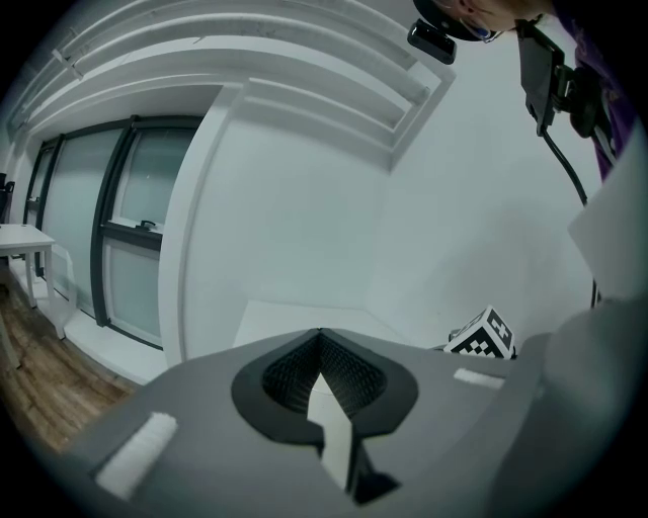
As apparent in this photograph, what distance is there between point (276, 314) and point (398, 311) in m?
0.51

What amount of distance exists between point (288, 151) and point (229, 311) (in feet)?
2.61

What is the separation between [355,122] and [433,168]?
52.2 centimetres

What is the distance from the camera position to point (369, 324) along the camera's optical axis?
630 mm

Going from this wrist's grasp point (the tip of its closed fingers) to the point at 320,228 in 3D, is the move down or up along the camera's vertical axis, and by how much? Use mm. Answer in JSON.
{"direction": "up", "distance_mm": 187}

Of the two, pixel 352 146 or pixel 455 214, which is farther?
pixel 352 146

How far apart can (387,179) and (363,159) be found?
182 mm

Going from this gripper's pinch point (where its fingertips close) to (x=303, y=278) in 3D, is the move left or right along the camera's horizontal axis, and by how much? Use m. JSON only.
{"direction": "left", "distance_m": 0.094}

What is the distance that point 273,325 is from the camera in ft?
1.54

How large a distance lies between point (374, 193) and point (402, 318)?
0.64 metres

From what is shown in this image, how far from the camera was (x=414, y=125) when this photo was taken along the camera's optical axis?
63.4 centimetres

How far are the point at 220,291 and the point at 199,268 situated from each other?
13.8 cm

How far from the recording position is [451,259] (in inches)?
17.24

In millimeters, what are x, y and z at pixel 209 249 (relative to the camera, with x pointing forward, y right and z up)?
(577, -489, 31)

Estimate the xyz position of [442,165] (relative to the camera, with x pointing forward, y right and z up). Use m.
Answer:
(0.488, 0.512, 0.386)

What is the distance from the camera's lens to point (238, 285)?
624 millimetres

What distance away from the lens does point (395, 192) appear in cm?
75.4

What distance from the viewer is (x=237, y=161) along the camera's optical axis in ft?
1.88

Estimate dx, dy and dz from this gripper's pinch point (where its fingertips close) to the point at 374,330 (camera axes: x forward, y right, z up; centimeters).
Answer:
(46.8, 20.8, -25.2)

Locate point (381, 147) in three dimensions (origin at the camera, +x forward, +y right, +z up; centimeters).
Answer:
(77.2, 35.9, 66.1)

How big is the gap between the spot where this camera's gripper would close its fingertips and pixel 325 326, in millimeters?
480

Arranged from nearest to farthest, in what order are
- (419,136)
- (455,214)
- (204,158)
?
(455,214), (204,158), (419,136)

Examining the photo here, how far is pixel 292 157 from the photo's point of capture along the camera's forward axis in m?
0.64

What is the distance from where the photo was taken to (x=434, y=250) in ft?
1.65

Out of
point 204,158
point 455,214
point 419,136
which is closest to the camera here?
point 455,214

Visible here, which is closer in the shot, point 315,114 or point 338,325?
point 338,325

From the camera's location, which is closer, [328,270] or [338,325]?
[338,325]
